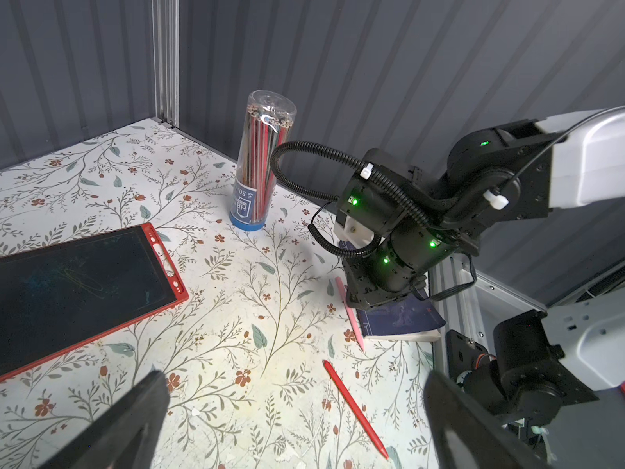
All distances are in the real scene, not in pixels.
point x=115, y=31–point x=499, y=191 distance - 639 mm
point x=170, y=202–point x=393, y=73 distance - 441 mm
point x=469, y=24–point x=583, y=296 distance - 530 mm
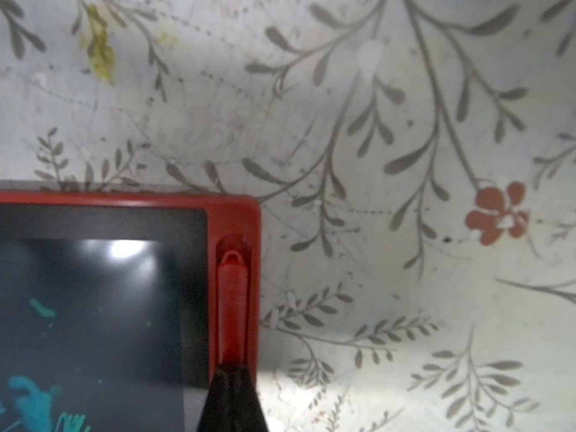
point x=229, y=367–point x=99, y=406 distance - 49 mm
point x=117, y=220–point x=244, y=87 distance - 47 mm
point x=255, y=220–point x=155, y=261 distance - 31 mm
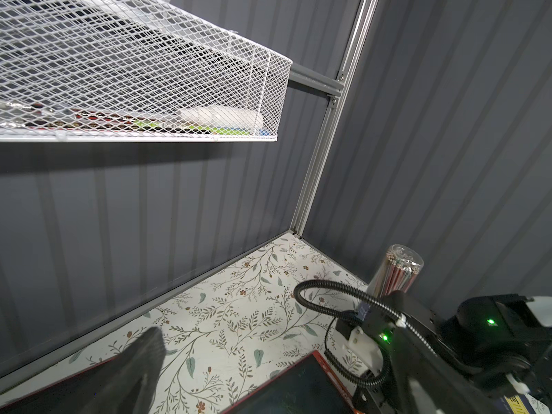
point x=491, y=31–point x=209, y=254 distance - 756 mm
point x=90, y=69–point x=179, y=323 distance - 398 mm
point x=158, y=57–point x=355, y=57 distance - 549 mm
